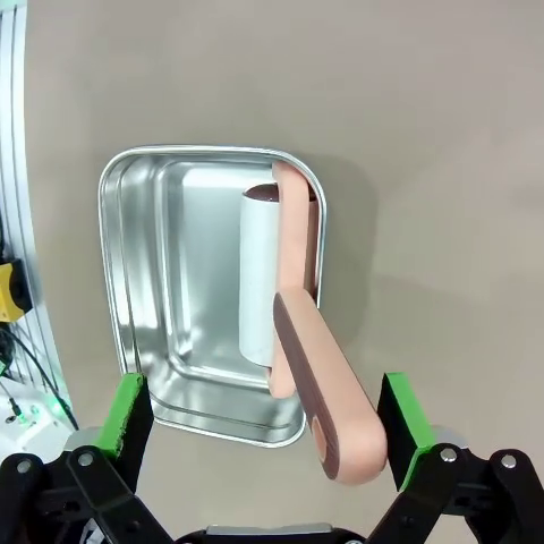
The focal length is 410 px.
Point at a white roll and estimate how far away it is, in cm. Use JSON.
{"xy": [261, 201], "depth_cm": 20.6}
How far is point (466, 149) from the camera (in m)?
0.22
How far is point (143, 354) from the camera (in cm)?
27.9
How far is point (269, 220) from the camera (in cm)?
20.8
